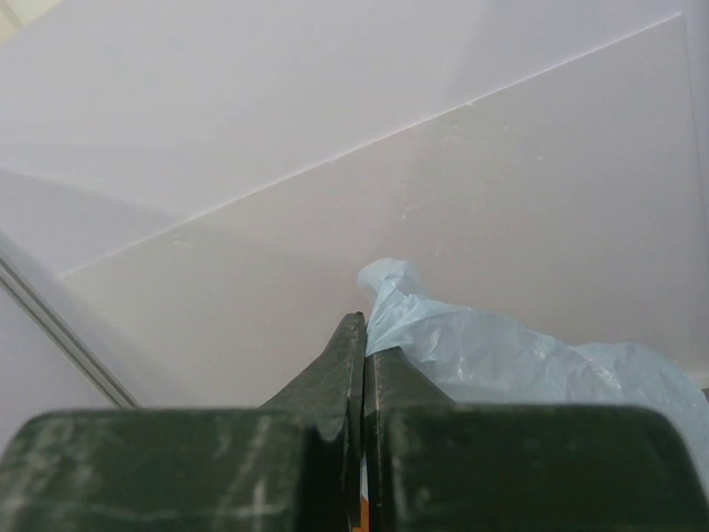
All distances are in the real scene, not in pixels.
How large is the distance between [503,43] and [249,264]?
52.4 cm

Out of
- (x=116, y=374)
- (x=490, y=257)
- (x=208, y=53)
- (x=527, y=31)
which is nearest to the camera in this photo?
(x=527, y=31)

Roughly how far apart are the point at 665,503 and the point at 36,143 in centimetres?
97.0

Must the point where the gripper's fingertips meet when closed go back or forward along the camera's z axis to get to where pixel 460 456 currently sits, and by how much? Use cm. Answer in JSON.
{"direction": "back", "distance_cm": 11.7}

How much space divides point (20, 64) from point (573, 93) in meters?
0.801

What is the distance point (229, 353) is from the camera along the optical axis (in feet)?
3.135

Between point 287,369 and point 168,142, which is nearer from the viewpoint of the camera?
point 168,142

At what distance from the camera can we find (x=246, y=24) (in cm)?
64.7

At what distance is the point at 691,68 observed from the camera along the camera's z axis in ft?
1.869

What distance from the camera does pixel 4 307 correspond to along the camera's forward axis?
0.922 meters

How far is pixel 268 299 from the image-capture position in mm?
874

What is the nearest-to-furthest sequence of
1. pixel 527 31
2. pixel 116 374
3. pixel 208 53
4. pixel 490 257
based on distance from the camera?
pixel 527 31, pixel 208 53, pixel 490 257, pixel 116 374

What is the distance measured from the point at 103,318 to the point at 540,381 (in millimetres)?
998

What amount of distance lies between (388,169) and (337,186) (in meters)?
0.085

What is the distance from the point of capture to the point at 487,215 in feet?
2.351

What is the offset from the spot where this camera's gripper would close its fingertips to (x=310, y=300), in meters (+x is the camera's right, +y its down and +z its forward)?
(-0.080, 0.042, 0.707)

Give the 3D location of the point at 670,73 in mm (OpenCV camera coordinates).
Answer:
(394, -239, 577)

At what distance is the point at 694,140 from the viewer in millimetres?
609

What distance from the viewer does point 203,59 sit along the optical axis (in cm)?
68.4

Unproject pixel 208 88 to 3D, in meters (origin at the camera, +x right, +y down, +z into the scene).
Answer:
(-0.210, -0.257, 0.703)

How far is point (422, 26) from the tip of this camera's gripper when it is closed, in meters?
0.567

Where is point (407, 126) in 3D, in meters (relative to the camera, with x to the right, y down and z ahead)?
(0.075, -0.196, 0.676)

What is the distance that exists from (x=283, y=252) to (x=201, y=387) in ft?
1.309

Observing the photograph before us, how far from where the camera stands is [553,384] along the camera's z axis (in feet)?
0.496

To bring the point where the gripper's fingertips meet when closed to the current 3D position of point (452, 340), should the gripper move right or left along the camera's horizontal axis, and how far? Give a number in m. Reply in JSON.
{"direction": "right", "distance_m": 0.025}

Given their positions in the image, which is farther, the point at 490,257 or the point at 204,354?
the point at 204,354

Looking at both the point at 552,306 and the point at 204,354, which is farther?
the point at 204,354
